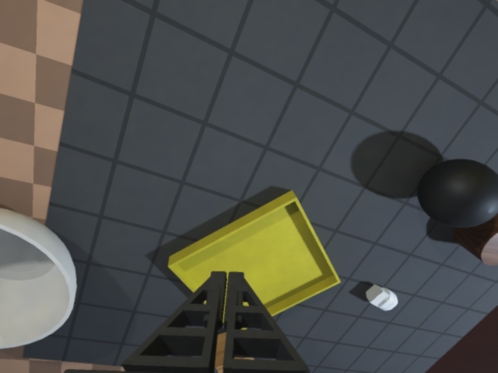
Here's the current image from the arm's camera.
point (316, 343) lateral side vs the fingertips = right
left or right from the jaws to the plug = right
the ball separation from fingertips (mm) = 183
